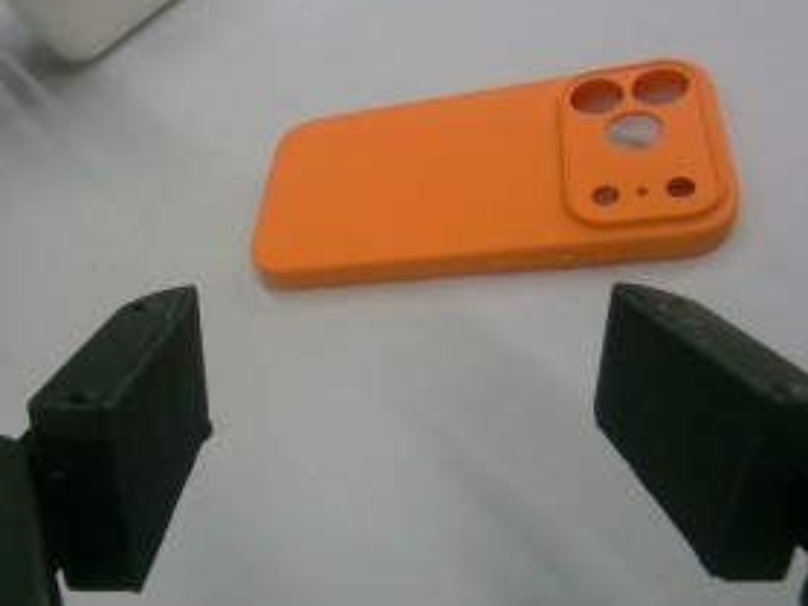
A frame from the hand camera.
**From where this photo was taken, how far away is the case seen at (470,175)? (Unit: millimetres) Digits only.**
209

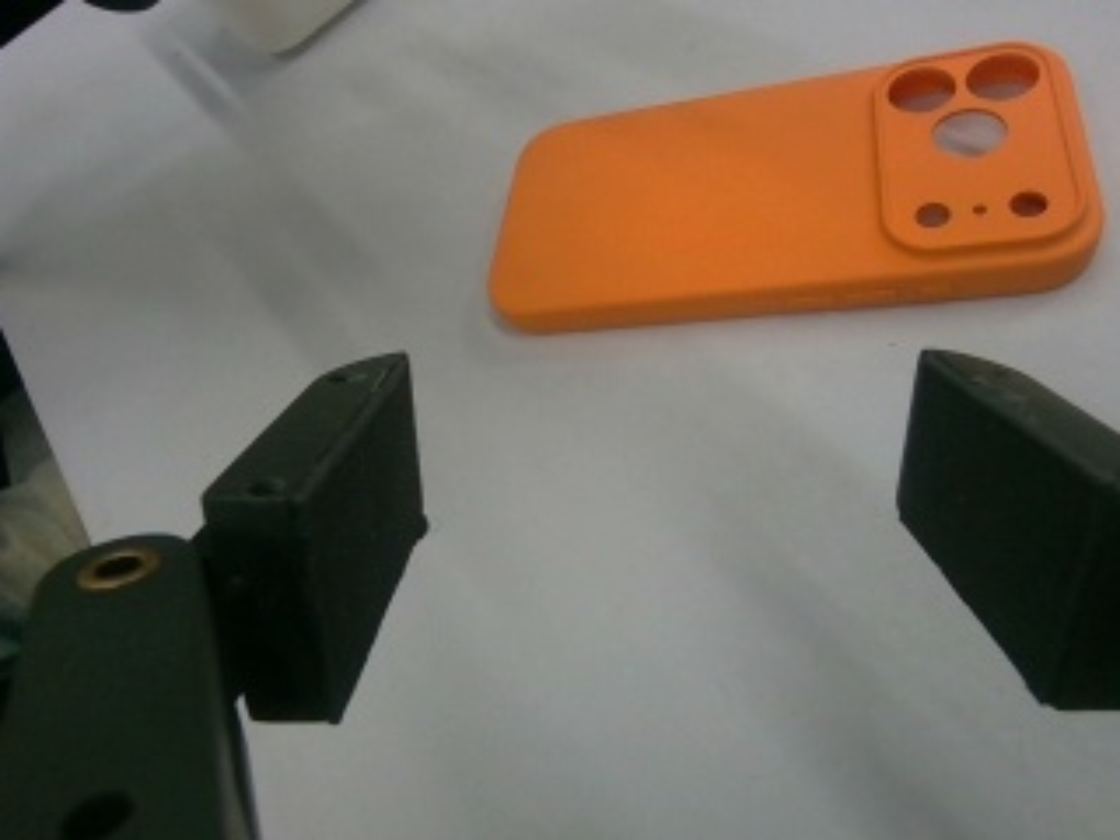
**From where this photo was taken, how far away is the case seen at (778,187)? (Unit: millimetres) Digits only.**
199

